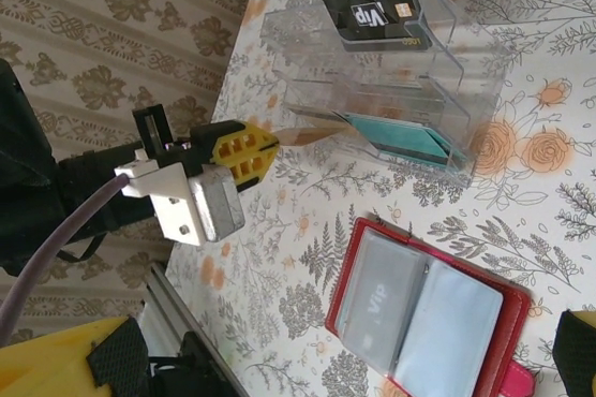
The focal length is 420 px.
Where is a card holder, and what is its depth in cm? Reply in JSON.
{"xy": [401, 295], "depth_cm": 30.9}
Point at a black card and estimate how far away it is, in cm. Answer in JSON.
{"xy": [370, 3], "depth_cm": 27.3}
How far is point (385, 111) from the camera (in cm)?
37.6
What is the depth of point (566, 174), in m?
0.25
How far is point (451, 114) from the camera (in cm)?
28.4
